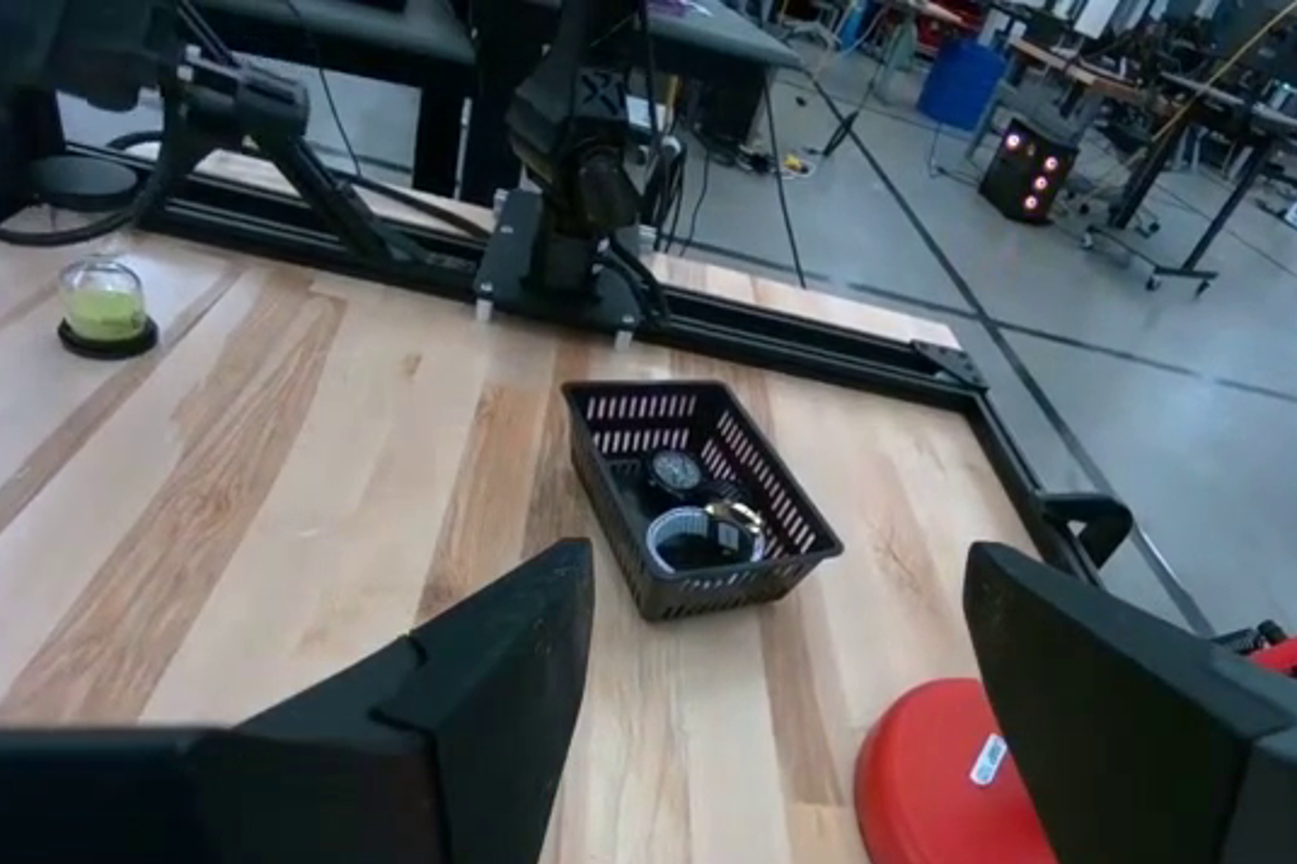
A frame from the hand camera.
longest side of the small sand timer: 60 mm
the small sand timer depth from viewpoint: 439 mm
